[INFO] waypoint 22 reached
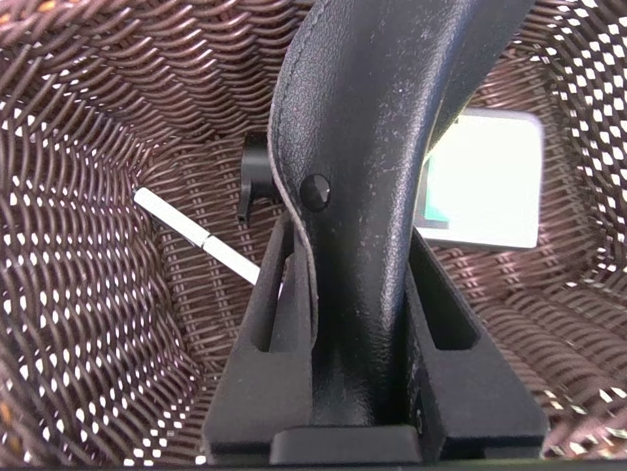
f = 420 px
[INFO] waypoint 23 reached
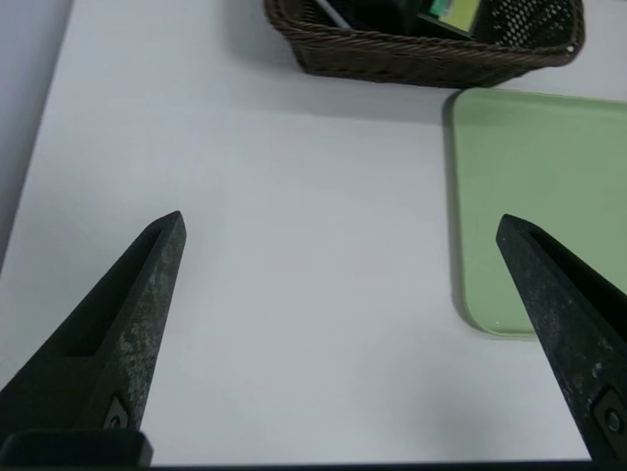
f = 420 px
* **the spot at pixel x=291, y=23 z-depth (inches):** 14.2
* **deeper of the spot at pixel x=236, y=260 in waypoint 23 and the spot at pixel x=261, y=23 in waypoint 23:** spot at pixel x=261, y=23 in waypoint 23
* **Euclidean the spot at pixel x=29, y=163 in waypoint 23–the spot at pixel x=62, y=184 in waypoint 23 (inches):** 3.2
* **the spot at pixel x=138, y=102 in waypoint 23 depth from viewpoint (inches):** 17.4
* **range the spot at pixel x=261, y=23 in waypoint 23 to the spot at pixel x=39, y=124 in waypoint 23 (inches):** 10.7
